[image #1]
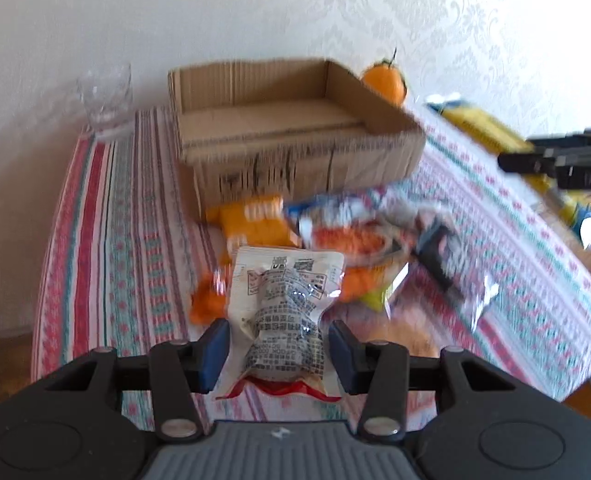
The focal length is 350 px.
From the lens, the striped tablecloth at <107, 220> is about 32.0 centimetres away.
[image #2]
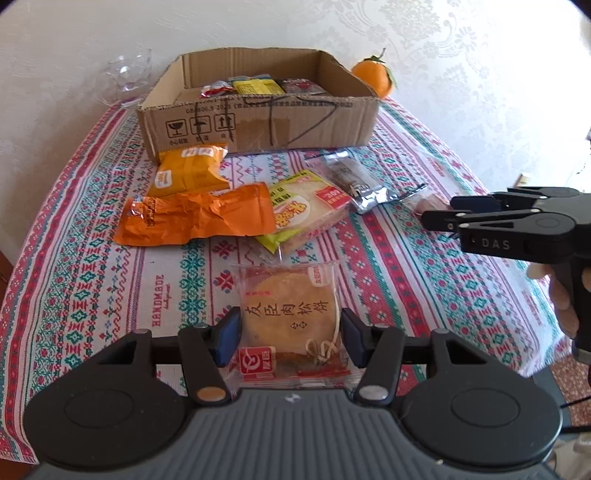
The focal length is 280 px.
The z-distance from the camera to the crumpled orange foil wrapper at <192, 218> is 19.0 centimetres.
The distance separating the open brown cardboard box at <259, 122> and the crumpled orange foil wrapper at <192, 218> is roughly 12.5 centimetres.
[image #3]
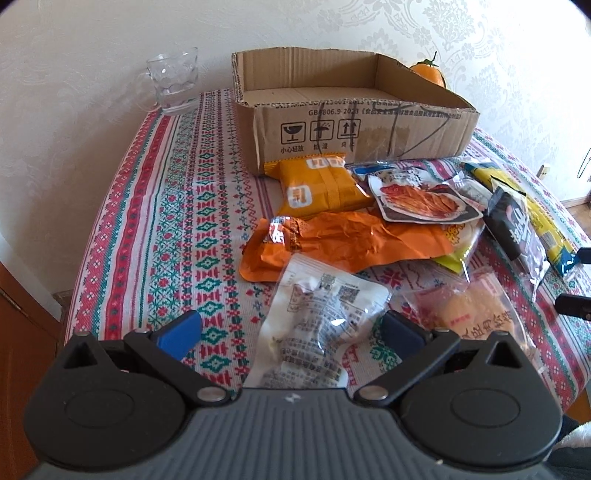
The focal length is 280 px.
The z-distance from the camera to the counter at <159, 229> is 21.0 centimetres.
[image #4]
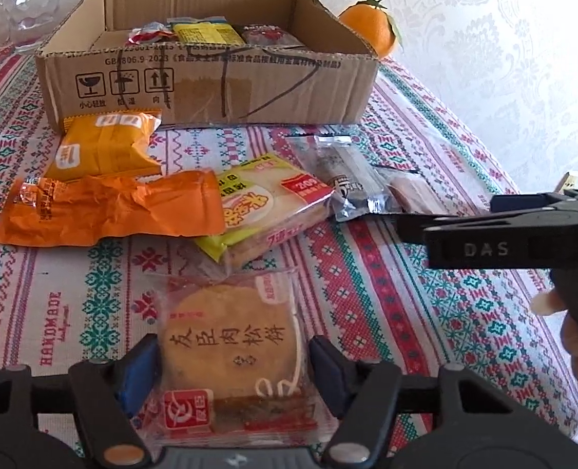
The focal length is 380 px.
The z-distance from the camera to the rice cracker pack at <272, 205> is 19.8 centimetres.
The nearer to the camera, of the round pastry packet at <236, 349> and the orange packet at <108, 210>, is the round pastry packet.
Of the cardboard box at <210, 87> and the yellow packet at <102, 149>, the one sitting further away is the cardboard box.
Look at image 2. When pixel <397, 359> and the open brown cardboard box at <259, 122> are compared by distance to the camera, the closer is pixel <397, 359>.
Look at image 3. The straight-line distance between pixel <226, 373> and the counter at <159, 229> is 13.5 centimetres.
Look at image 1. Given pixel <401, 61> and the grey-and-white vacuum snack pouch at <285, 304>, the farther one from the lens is pixel <401, 61>.
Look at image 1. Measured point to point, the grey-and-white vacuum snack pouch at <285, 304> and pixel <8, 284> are 74.9 centimetres apart.
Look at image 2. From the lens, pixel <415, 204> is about 25.7 centimetres away.
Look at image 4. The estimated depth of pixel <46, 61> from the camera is 19.7 centimetres.
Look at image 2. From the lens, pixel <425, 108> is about 57.6 centimetres away.
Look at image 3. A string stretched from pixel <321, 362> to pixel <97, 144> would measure 53.9 centimetres.
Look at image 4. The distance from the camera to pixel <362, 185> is 24.4 centimetres.
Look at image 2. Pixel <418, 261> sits 20.9 centimetres from the camera.
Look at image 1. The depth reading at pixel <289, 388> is 13.1 centimetres.
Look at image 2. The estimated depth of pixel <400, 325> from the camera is 17.1 centimetres.
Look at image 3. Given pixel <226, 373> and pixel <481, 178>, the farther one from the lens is pixel <481, 178>.
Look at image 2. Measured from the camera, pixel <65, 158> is 45.4 centimetres away.
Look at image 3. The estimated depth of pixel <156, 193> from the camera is 24.0 centimetres.
